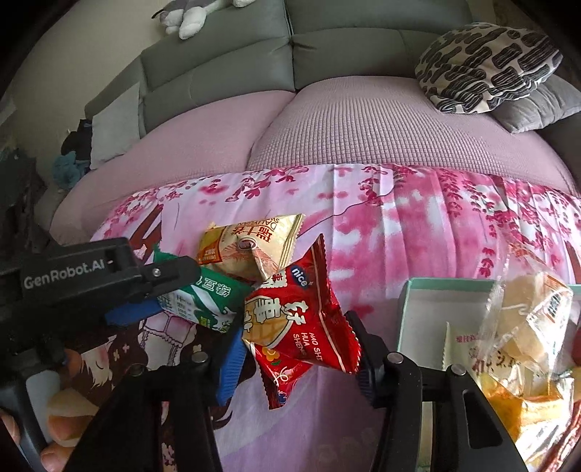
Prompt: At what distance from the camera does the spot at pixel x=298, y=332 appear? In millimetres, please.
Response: 94 millimetres

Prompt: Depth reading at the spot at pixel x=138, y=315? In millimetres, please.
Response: 129 millimetres

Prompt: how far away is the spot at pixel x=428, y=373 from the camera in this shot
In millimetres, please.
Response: 68 millimetres

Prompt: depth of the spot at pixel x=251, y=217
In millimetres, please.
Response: 231 millimetres

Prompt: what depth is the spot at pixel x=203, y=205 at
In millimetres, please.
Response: 262 millimetres

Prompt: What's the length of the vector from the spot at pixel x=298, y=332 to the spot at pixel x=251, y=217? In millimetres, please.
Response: 163 millimetres

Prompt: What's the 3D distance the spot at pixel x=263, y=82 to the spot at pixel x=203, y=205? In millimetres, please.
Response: 675 millimetres

